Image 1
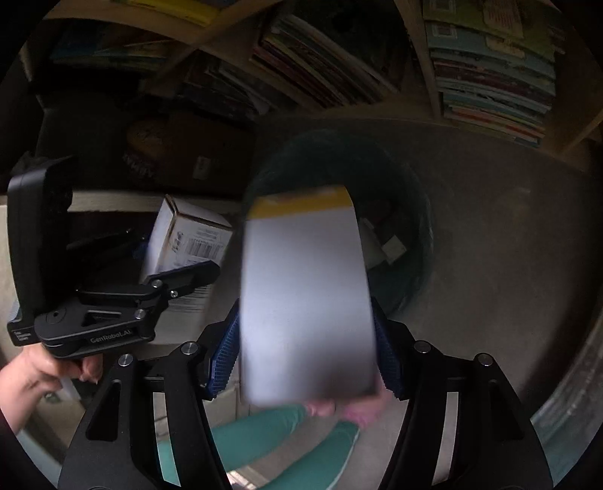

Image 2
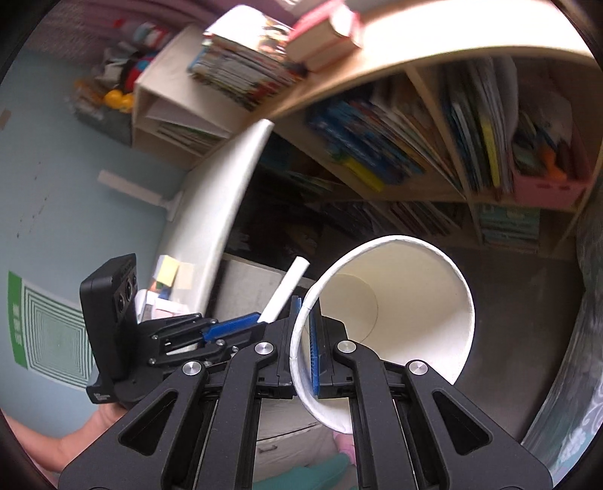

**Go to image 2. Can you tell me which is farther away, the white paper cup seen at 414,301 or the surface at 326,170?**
The surface at 326,170.

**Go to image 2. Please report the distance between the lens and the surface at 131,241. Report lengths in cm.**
75.0 cm.

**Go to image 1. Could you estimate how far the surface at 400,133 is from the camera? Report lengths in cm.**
42.6 cm.

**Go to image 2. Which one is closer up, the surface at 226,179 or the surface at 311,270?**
The surface at 226,179.

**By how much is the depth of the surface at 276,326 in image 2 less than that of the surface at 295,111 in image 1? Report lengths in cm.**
46.4 cm.

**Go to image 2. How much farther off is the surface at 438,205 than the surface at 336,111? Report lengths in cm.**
25.3 cm.

